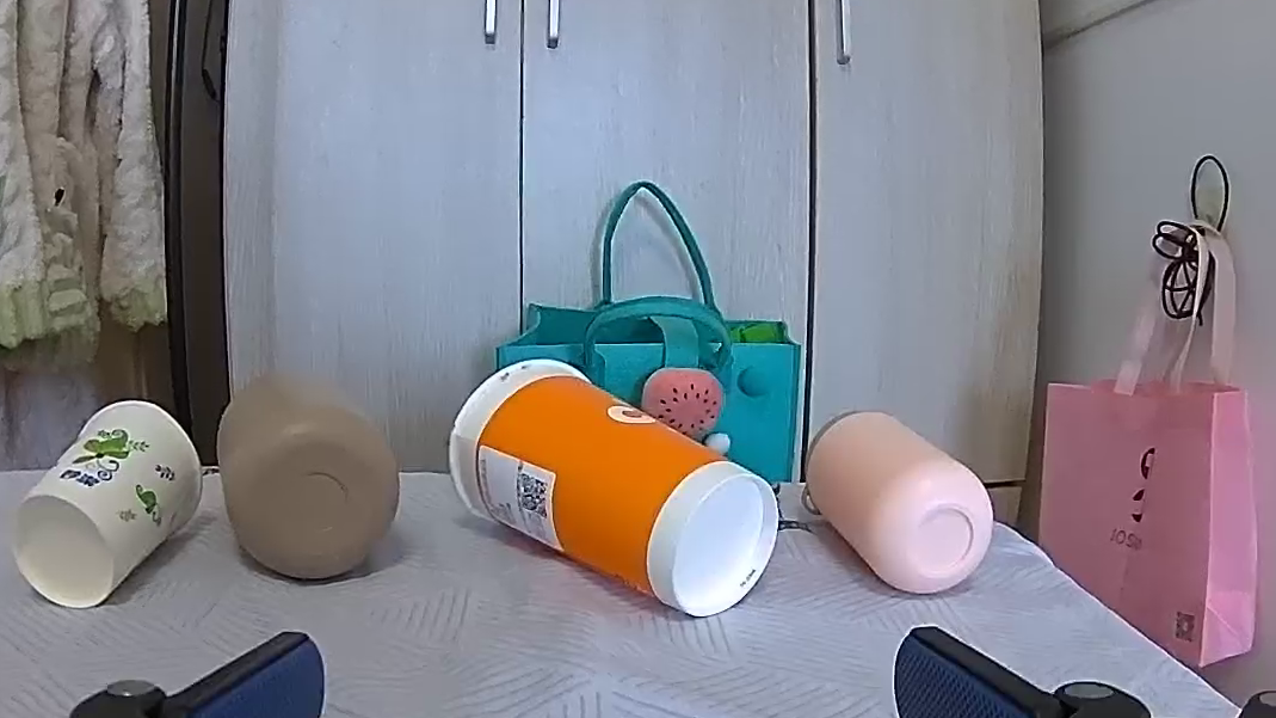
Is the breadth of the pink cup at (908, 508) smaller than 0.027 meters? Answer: no
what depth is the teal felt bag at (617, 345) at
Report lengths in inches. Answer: 33.1 inches
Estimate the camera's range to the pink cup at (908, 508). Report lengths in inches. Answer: 13.7 inches
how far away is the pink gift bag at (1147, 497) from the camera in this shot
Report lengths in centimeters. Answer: 78.7 centimeters
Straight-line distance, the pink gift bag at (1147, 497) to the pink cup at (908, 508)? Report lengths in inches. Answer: 24.2 inches
